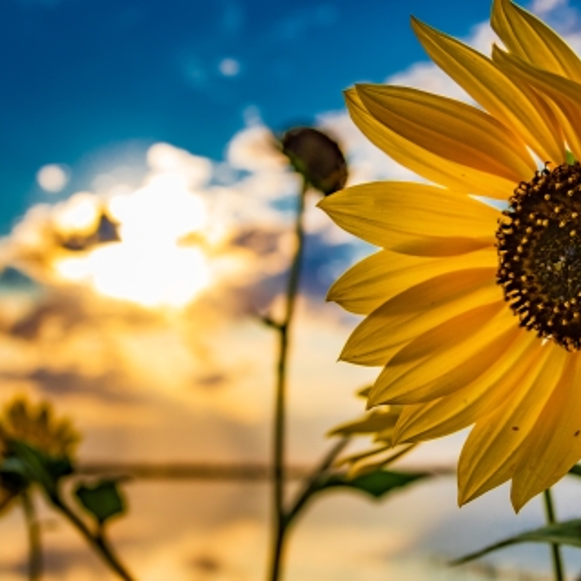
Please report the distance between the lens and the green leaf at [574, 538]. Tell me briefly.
The green leaf at [574, 538] sits 0.293 m from the camera.

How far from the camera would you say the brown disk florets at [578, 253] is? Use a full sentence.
The camera depth at the brown disk florets at [578, 253] is 0.296 m.

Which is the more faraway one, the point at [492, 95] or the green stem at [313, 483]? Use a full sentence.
Between the point at [492, 95] and the green stem at [313, 483], the object deeper in the scene is the green stem at [313, 483].

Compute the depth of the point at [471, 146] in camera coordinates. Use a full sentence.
The distance between the lens and the point at [471, 146] is 0.288 m.

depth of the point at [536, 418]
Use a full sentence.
Judging by eye, the point at [536, 418] is 0.291 m from the camera.

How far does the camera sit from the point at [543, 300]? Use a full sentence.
Relative to the camera, the point at [543, 300] sits at a depth of 0.298 m.

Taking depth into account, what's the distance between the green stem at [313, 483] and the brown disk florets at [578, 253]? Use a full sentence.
Measured in 3D, the distance from the green stem at [313, 483] to the brown disk florets at [578, 253] is 0.133 m.

